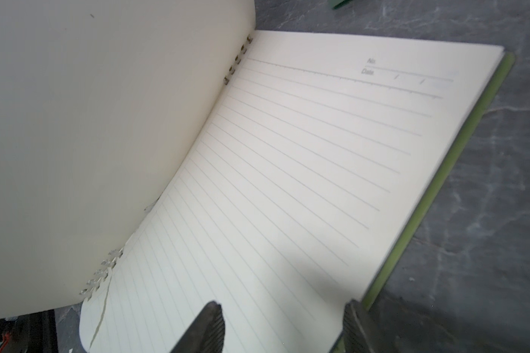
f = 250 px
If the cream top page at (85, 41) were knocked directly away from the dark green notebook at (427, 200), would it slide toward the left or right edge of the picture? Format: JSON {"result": "left"}
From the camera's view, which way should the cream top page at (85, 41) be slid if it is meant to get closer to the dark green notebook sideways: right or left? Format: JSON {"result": "right"}
